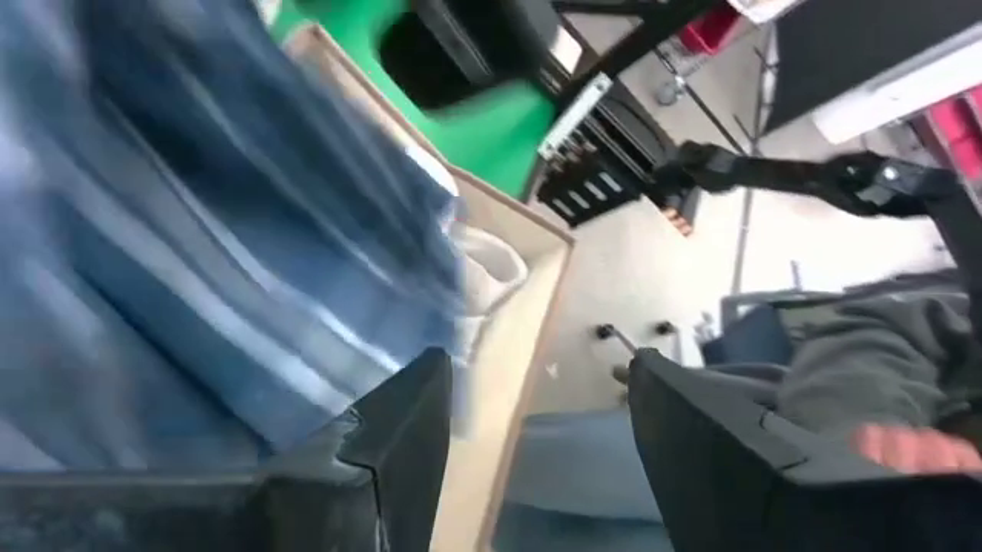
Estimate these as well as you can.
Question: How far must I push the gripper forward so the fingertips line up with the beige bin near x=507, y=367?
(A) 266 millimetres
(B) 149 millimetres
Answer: A

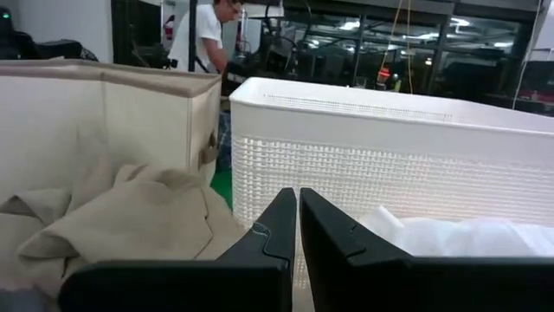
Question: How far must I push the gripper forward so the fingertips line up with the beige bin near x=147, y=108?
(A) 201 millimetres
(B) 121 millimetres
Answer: A

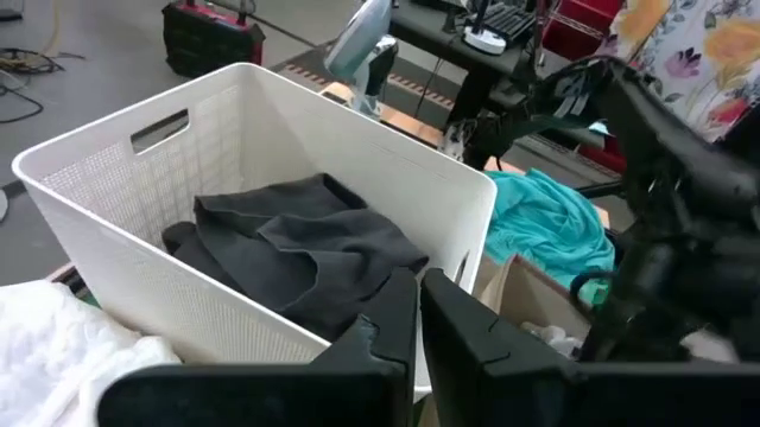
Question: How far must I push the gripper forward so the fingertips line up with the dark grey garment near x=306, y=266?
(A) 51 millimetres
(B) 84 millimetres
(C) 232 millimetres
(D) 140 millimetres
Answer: C

